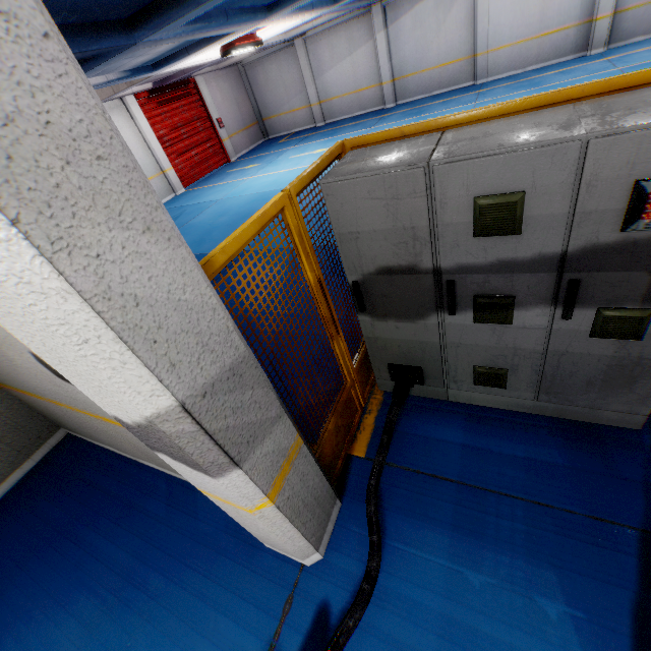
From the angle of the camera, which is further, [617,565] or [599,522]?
[599,522]

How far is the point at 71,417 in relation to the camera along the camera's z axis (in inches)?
133

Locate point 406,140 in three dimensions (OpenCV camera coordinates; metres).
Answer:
(0.56, -1.27, 2.24)

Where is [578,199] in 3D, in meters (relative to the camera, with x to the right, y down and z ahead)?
(1.26, -0.63, 1.63)

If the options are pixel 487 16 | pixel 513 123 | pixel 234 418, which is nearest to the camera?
pixel 234 418

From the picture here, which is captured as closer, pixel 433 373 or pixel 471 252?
pixel 471 252

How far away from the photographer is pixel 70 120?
2.94ft

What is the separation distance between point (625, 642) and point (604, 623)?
95mm

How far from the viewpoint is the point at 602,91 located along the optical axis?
6.10 ft

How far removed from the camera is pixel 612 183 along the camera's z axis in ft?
5.03

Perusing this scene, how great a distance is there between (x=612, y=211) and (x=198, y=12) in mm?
6196

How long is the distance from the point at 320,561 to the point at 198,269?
2.33 metres

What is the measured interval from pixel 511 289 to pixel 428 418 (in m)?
1.49

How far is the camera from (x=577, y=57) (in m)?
12.8

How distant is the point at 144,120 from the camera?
43.2 feet

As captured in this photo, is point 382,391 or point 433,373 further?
point 382,391

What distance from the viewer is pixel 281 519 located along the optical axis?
1955mm

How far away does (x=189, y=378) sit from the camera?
1.29 m

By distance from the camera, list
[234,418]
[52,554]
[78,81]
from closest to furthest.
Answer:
[78,81], [234,418], [52,554]

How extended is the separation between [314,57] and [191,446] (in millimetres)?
20344

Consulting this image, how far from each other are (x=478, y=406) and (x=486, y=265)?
1533mm

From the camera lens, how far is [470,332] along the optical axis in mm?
2443

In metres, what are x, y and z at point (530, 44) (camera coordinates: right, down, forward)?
(8.19, -11.23, 13.00)
